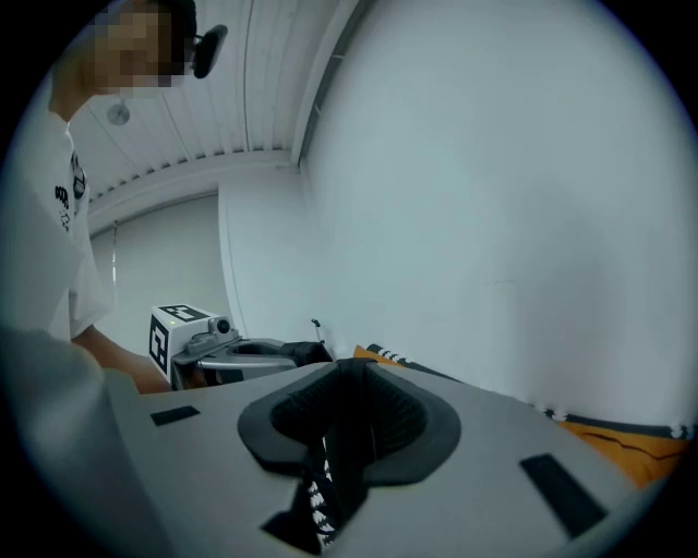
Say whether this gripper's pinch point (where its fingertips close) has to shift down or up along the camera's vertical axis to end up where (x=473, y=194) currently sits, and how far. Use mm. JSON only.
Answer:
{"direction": "up", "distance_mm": 322}

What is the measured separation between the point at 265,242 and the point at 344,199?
1135 mm

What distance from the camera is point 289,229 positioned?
6.258 ft

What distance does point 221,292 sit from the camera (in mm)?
1712

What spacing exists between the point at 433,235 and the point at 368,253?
47.7 centimetres

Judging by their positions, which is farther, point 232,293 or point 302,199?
point 302,199

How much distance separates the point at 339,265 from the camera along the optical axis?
140.9 centimetres

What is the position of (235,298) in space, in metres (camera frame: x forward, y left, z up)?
(1.630, 1.275, -0.195)

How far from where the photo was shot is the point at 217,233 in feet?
5.69

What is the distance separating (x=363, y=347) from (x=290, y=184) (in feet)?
6.97

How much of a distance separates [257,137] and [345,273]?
2.05 m

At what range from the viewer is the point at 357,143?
903 millimetres

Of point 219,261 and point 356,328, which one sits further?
point 219,261

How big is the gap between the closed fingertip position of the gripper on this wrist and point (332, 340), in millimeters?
1943

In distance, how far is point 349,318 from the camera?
1391mm

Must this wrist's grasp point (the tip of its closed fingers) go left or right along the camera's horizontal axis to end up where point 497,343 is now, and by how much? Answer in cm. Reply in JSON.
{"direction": "right", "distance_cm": 47.6}

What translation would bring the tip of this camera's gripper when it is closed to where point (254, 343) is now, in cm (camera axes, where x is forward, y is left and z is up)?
(8.4, 11.6, -2.9)

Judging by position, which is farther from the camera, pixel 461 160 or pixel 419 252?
pixel 419 252

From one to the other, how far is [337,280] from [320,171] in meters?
1.15

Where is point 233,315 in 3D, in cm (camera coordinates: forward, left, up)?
(161.3, 128.8, -38.9)

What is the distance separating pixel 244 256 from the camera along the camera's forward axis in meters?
1.70

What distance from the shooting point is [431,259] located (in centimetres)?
62.1

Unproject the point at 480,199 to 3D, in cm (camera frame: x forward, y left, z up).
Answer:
(40.2, -39.8, 24.6)

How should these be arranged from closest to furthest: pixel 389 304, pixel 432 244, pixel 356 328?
pixel 432 244, pixel 389 304, pixel 356 328

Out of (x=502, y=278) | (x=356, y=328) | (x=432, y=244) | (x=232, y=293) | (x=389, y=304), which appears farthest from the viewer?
(x=232, y=293)

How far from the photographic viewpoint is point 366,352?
3.332 ft

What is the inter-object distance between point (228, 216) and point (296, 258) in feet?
3.24
